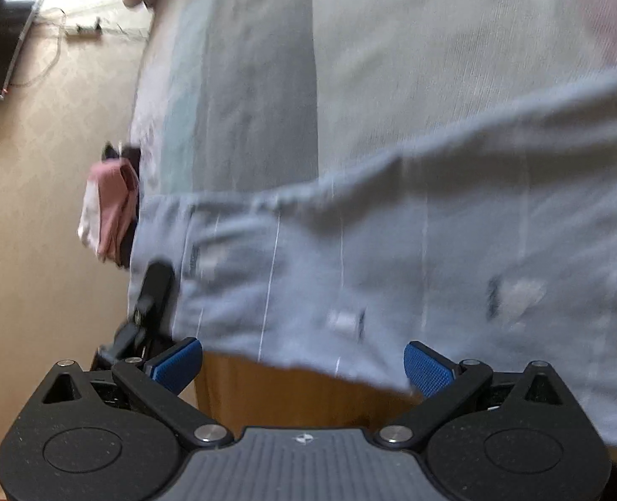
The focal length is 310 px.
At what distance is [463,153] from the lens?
116mm

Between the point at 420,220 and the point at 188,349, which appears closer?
the point at 188,349

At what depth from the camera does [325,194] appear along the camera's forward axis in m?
0.18

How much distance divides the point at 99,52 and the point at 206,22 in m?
1.41

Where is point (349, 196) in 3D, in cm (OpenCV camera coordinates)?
(2.2, -3.0, 16.9)

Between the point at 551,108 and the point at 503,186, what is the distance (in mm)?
40

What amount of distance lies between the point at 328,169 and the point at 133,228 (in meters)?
0.64

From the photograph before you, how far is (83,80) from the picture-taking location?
110.4 centimetres

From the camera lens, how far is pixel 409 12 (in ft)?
0.44

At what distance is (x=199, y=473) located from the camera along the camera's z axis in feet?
0.13

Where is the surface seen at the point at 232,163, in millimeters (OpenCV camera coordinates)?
(-73, -85, 289)

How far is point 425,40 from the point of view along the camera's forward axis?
0.13 meters

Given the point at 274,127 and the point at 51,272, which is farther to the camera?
the point at 51,272

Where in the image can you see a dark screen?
[4,44]

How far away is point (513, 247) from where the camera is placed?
10.8 cm

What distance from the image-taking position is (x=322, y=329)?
201 millimetres

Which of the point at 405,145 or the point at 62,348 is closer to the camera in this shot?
the point at 405,145

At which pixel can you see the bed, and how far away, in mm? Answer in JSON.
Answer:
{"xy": [358, 86], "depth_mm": 168}

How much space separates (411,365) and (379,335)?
40mm

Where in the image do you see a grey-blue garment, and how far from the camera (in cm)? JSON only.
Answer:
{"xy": [400, 254], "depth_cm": 15.3}
